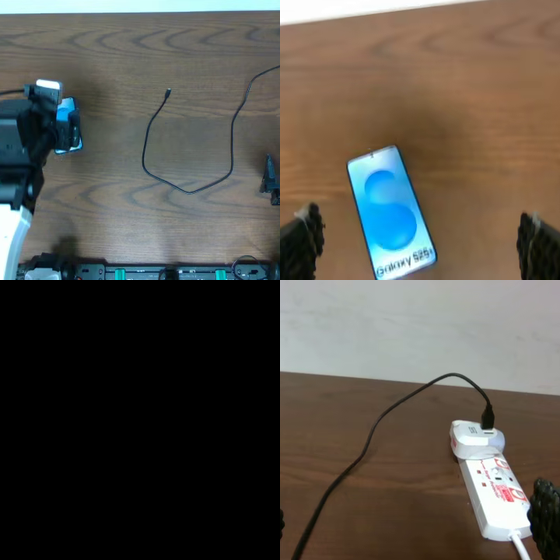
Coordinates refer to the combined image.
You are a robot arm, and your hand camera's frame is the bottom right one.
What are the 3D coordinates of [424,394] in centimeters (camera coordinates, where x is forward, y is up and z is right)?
(57.1, 5.7, 0.9)

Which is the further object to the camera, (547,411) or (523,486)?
(547,411)

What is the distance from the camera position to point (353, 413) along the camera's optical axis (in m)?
0.464

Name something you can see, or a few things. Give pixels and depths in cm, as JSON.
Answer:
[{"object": "socket strip", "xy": [495, 494], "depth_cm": 30.2}]

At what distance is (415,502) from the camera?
307mm

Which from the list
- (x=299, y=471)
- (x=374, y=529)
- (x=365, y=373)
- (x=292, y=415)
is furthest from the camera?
(x=365, y=373)

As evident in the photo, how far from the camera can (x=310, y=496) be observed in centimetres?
29.1

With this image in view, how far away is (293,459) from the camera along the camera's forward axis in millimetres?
340

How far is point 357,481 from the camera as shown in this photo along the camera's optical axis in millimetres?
323

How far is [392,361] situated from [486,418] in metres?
0.315

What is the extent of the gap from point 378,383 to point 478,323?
10.30 inches

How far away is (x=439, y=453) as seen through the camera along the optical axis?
39.5cm

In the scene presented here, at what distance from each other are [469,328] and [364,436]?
0.344m

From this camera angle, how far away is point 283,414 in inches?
17.08

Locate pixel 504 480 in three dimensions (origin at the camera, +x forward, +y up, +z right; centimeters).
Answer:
(32.3, -7.5, 10.4)

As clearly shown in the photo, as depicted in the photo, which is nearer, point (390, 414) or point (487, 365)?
point (390, 414)

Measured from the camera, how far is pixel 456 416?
50.4 centimetres

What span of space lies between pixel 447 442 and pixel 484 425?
0.086 metres
